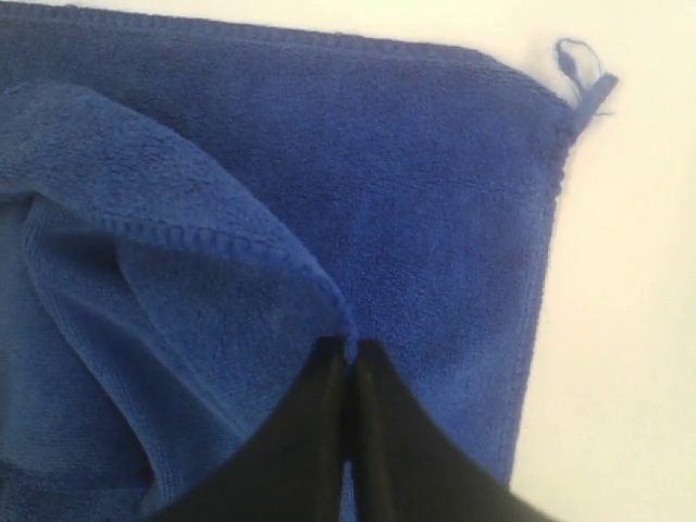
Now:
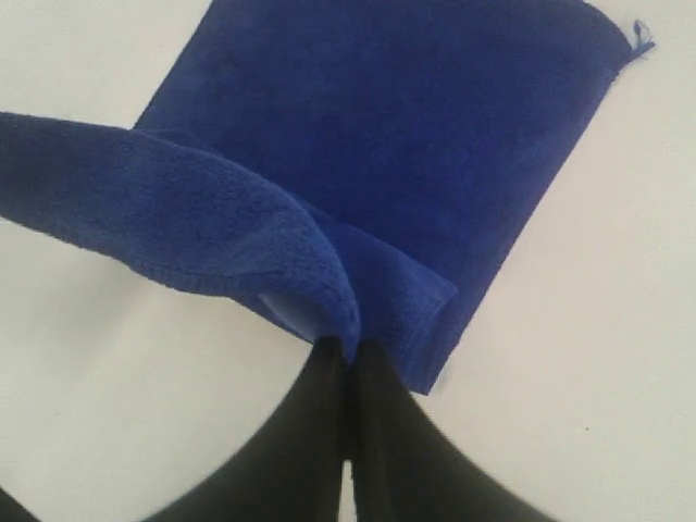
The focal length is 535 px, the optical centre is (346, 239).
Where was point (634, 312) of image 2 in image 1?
out of view
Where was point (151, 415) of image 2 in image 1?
out of view
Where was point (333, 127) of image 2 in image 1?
[51, 479]
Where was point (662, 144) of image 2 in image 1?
out of view
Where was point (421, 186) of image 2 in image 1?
out of view
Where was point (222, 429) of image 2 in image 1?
out of view
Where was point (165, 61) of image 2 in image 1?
out of view
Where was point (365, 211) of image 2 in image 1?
out of view
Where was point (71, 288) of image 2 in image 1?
out of view
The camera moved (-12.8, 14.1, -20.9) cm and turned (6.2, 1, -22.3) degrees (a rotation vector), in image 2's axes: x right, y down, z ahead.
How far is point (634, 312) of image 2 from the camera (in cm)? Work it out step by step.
Match in image 1: out of view, so can't triangulate
Depth by eye ≈ 36.7 cm
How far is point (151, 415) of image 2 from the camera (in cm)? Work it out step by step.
Match in image 1: out of view, so can't triangulate
Depth by eye ≈ 38.9 cm
